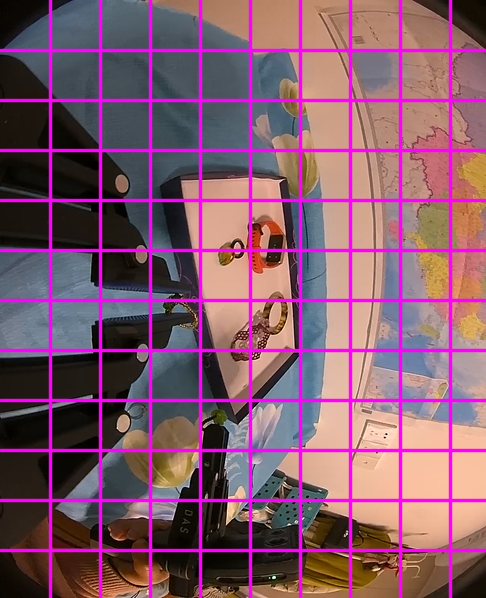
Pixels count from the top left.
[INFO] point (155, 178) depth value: 17.6 centimeters
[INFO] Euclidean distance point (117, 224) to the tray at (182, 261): 13.7 centimeters
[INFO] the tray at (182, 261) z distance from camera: 20.1 centimeters
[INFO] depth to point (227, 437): 18.8 centimeters
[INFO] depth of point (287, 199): 30.4 centimeters
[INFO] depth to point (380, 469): 49.2 centimeters
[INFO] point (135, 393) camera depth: 19.1 centimeters
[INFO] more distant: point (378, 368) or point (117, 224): Point (378, 368)
